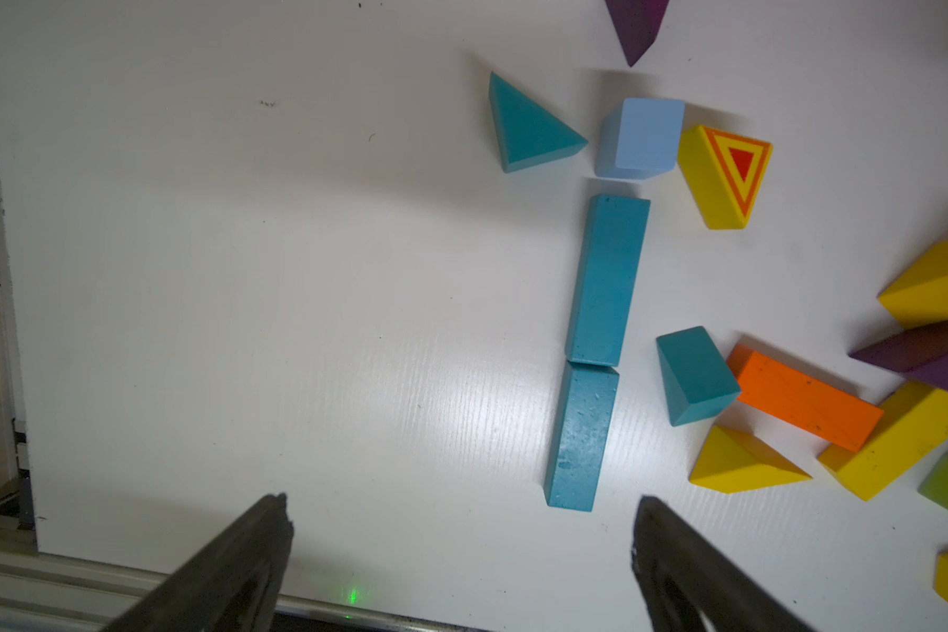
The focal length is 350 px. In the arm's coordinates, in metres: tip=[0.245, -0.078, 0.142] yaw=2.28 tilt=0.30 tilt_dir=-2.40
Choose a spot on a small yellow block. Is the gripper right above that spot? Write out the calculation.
Small yellow block: at (741, 464)
Where the gripper would land: (463, 362)
Gap right in the image ≈ 0.159 m
Gap up in the image ≈ -0.047 m
Image right, in the arm's axes = (cos(yaw), sin(yaw)) = (cos(2.28), sin(2.28)) = (-0.651, 0.759)
Image up, in the arm's axes = (-sin(yaw), cos(yaw)) = (-0.759, -0.651)
Move = gap right × image right + gap up × image up = 0.159 × (-0.651, 0.759) + (-0.047) × (-0.759, -0.651) = (-0.068, 0.151) m
Target = tip + move = (0.245, -0.078) + (-0.068, 0.151) = (0.177, 0.073) m
Distance to move = √((-0.068)² + 0.151²) = 0.166 m
Lined up (within 0.02 m)? 0.166 ≥ 0.02, so no
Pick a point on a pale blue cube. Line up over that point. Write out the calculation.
Pale blue cube: at (642, 128)
Where the gripper would land: (463, 362)
Gap right in the image ≈ 0.087 m
Gap up in the image ≈ 0.120 m
Image right, in the arm's axes = (cos(yaw), sin(yaw)) = (cos(2.28), sin(2.28)) = (-0.651, 0.759)
Image up, in the arm's axes = (-sin(yaw), cos(yaw)) = (-0.759, -0.651)
Move = gap right × image right + gap up × image up = 0.087 × (-0.651, 0.759) + 0.120 × (-0.759, -0.651) = (-0.148, -0.012) m
Target = tip + move = (0.245, -0.078) + (-0.148, -0.012) = (0.097, -0.090) m
Distance to move = √((-0.148)² + (-0.012)²) = 0.148 m
Lined up already (within 0.02 m)? 0.148 ≥ 0.02, so no
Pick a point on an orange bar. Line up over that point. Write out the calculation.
Orange bar: at (783, 391)
Where the gripper would land: (463, 362)
Gap right in the image ≈ 0.189 m
Gap up in the image ≈ -0.011 m
Image right, in the arm's axes = (cos(yaw), sin(yaw)) = (cos(2.28), sin(2.28)) = (-0.651, 0.759)
Image up, in the arm's axes = (-sin(yaw), cos(yaw)) = (-0.759, -0.651)
Move = gap right × image right + gap up × image up = 0.189 × (-0.651, 0.759) + (-0.011) × (-0.759, -0.651) = (-0.115, 0.151) m
Target = tip + move = (0.245, -0.078) + (-0.115, 0.151) = (0.130, 0.073) m
Distance to move = √((-0.115)² + 0.151²) = 0.190 m
Lined up already (within 0.02 m)? 0.190 ≥ 0.02, so no
